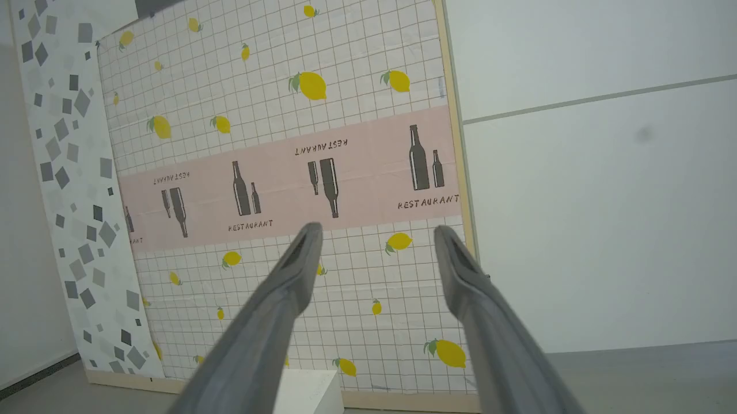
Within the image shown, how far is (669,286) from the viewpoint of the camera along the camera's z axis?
2.717ft

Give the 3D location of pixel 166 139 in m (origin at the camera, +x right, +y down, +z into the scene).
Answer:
(-0.737, -0.243, 1.017)

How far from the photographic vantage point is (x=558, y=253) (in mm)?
897

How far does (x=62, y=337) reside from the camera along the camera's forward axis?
156.7cm

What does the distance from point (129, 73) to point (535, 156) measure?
1.480m

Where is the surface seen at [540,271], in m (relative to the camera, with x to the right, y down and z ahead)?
(0.556, 0.212, 0.915)

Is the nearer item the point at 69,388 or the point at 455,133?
the point at 455,133

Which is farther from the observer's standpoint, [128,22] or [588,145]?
[128,22]

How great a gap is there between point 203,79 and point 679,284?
166.4 cm

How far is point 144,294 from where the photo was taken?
1129mm

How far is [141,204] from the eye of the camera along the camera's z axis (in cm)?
107.6

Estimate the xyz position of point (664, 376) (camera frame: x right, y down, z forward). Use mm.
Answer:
(931, 538, 838)

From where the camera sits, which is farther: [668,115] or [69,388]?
[69,388]

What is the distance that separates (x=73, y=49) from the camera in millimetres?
1089

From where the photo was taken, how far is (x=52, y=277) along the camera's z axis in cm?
144.4

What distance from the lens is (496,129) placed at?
0.915 metres

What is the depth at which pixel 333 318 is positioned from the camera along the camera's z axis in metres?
0.929

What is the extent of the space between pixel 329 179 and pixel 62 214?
129.3 cm

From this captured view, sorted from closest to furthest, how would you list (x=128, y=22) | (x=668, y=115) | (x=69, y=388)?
(x=668, y=115) → (x=128, y=22) → (x=69, y=388)

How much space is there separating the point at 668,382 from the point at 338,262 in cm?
108.1

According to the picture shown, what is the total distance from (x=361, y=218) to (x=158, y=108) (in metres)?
0.859

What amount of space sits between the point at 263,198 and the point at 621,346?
4.119 feet

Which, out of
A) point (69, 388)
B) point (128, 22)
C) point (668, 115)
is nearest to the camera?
point (668, 115)
